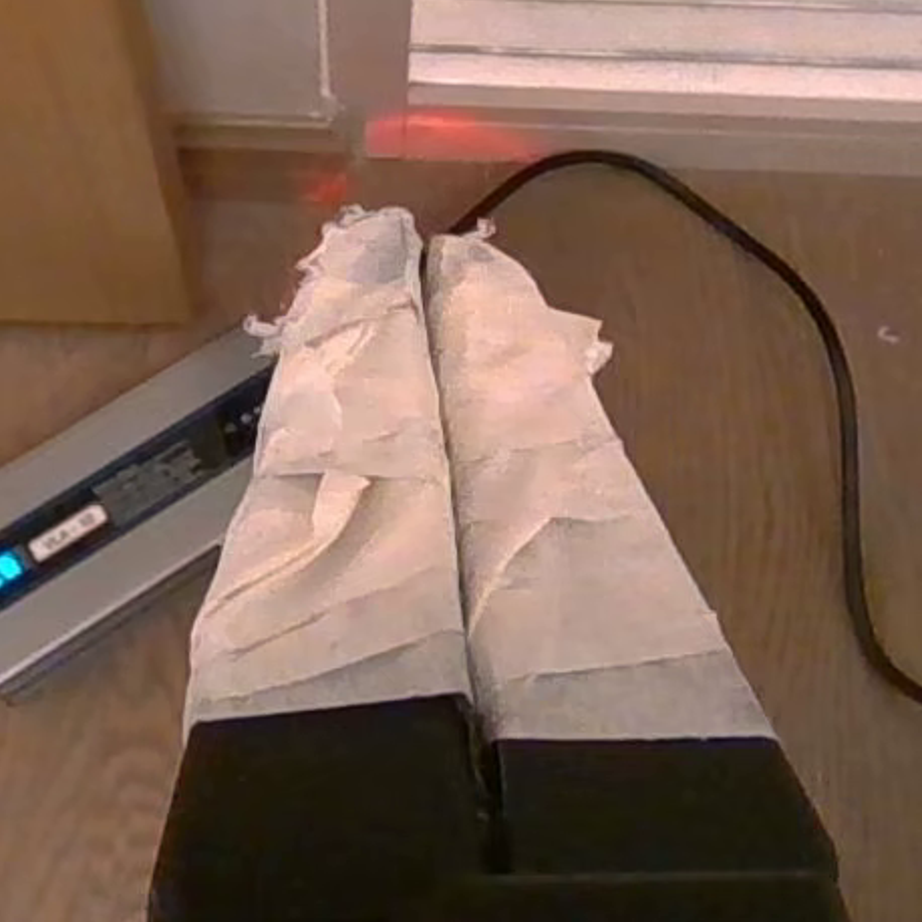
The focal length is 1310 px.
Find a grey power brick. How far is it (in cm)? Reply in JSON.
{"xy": [89, 542], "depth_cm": 69.4}
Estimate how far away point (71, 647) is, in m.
0.68
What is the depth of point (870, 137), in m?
0.80
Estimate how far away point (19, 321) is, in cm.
78.4
